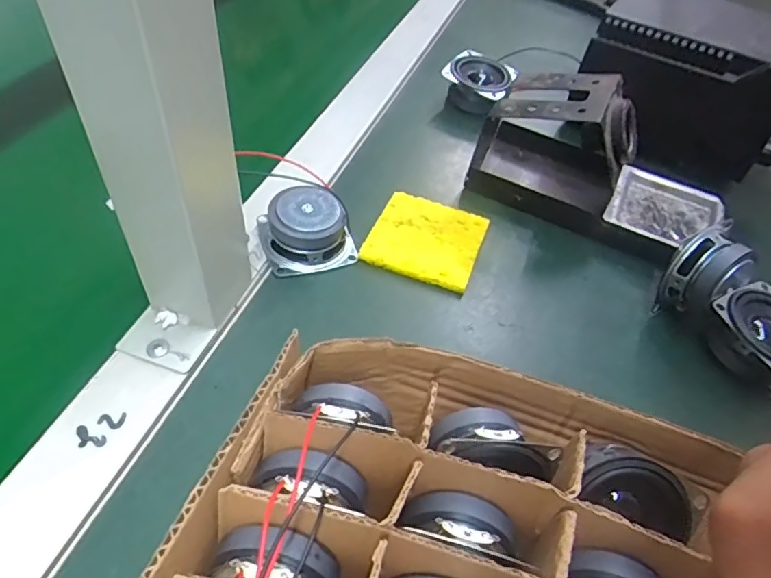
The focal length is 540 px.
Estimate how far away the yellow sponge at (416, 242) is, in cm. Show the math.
Opposite edges: (373, 224), (476, 258)
Physical size ≈ 6.7 cm
Size in pixels = √((476 − 373)² + (258 − 224)²) = 108 px
Depth = focal length × physical size / size in pixels = 540 × 6.7 / 108 = 33.5 cm
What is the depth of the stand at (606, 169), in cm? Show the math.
Opposite edges: (485, 118), (724, 212)
Physical size ≈ 16.6 cm
Size in pixels = √((724 − 485)² + (212 − 118)²) = 257 px
Depth = focal length × physical size / size in pixels = 540 × 16.6 / 257 = 34.9 cm
